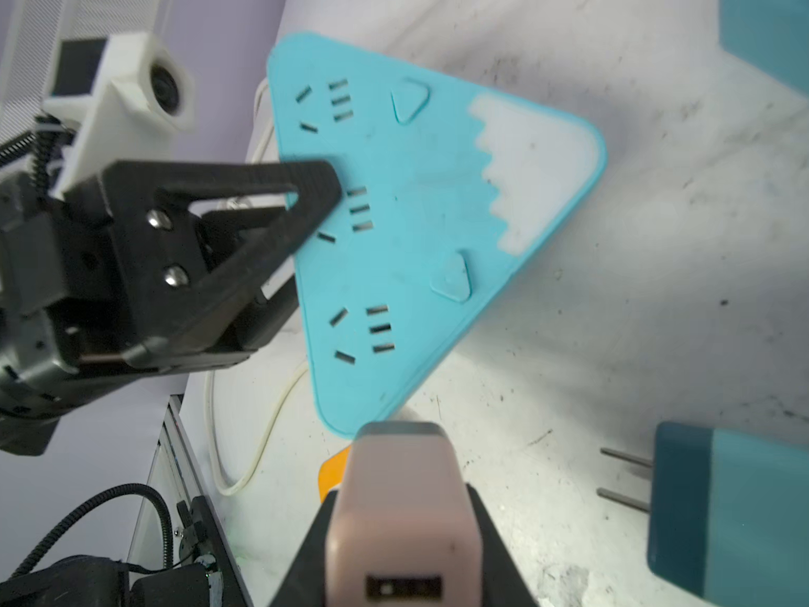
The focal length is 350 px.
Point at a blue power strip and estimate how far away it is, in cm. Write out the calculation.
Location: (419, 218)
Edge pixels: (311, 237), (584, 197)
Size in pixels = √((584 - 311)² + (237 - 197)²) = 276 px
Physical size ≈ 9.5 cm
Depth = focal length × physical size / size in pixels = 350 × 9.5 / 276 = 12.0 cm
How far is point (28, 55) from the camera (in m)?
0.358
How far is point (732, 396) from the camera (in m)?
0.112
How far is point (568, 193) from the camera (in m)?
0.116
